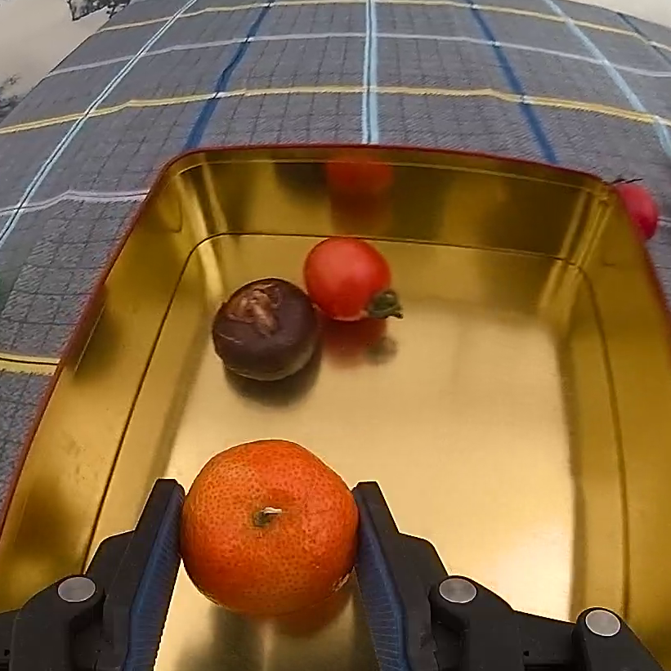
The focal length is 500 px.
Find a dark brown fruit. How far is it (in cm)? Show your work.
Position in the image: (264, 328)
Edge pixels: (220, 358), (311, 304)
Size in pixels = sqrt((311 - 220)**2 + (358 - 304)**2) = 106 px
Actual size ~ 3.6 cm
Distance = focal length * actual size / size in pixels = 500 * 3.6 / 106 = 17.0 cm
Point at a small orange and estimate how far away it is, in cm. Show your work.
Position in the image: (269, 519)
Edge pixels: (181, 527), (357, 527)
Size in pixels = 357 - 181 = 176 px
Actual size ~ 3.6 cm
Distance = focal length * actual size / size in pixels = 500 * 3.6 / 176 = 10.2 cm
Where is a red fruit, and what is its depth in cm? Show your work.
Position in the image: (346, 276)
Edge pixels: (304, 282), (390, 275)
Size in pixels = sqrt((390 - 304)**2 + (282 - 275)**2) = 86 px
Actual size ~ 3.0 cm
Distance = focal length * actual size / size in pixels = 500 * 3.0 / 86 = 17.4 cm
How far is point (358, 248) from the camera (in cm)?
16.9
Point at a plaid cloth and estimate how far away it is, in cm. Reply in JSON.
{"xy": [395, 62], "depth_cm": 30.7}
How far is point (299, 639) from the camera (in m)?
0.132
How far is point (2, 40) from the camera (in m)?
0.634
